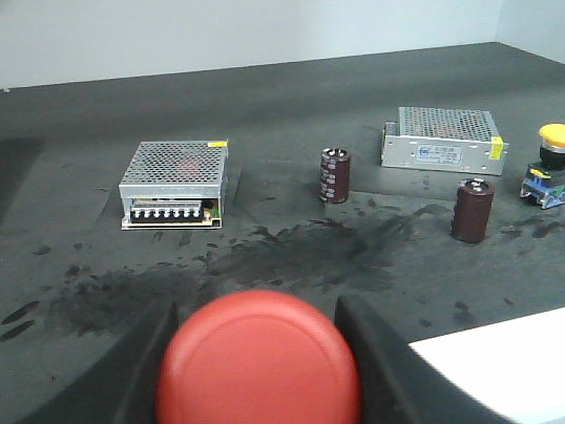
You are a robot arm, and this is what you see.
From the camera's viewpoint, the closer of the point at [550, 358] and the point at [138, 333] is the point at [138, 333].
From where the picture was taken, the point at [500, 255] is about 0.46 meters away.
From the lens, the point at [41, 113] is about 0.76 meters away.
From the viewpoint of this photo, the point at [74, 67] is 0.89 meters away.
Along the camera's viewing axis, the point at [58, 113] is 0.76 meters out.
